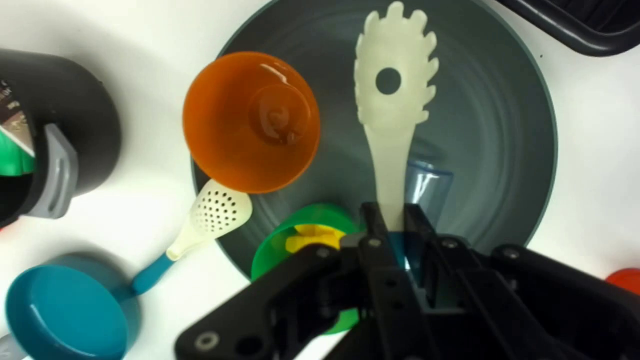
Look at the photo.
- the spot at (79, 317) depth from viewpoint: 350 millimeters
- camera range to the slotted spatula at (214, 210): 260 millimeters
- the orange cup at (250, 123) camera distance: 277 millimeters
- the black pot at (74, 125) depth value: 240 millimeters
- the black pot at (74, 125) distance from the orange cup at (250, 123): 114 millimeters
- lens-to-spot at (153, 69) distance: 287 millimeters
